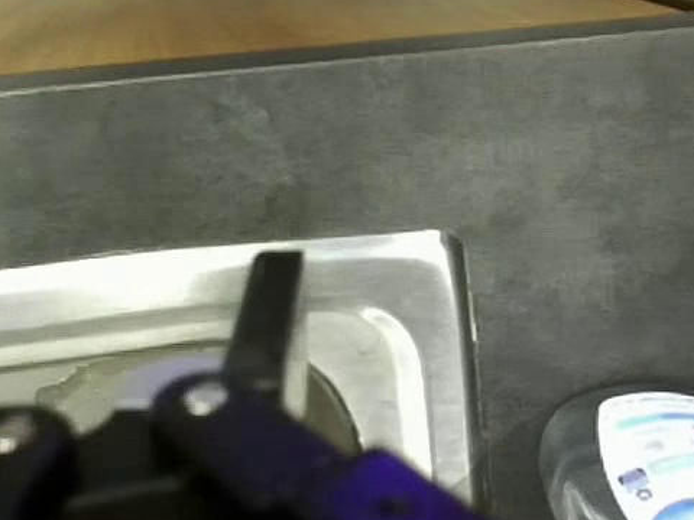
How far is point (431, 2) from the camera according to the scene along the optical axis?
2.256 ft

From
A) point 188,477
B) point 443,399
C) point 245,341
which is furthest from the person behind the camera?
point 443,399

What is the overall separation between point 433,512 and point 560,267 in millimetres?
294

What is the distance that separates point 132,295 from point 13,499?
260mm

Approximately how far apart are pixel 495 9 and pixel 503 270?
1.032 feet

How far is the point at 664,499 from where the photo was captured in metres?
0.32

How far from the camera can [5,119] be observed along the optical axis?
0.34 metres

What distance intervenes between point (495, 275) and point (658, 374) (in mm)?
78

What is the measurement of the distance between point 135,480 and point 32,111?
245 millimetres

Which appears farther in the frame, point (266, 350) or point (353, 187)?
point (353, 187)

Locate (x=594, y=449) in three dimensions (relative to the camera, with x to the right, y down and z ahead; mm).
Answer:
(84, 64, 361)

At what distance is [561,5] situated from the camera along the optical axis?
0.63 metres

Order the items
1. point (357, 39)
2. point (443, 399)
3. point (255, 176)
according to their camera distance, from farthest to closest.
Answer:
1. point (357, 39)
2. point (443, 399)
3. point (255, 176)

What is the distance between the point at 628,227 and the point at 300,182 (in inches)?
4.68

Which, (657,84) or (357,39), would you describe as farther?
(357,39)

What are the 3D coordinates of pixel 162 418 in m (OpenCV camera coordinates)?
(-0.019, 0.016, 0.113)

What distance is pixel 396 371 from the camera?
1.233ft

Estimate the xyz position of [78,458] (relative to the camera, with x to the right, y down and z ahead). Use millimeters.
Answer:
(-27, 20, 112)

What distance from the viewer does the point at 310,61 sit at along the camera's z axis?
34.4 cm

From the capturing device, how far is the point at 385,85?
346mm

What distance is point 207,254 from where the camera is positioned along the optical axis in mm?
357

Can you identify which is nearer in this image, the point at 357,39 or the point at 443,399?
the point at 443,399

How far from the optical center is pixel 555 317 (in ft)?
1.26
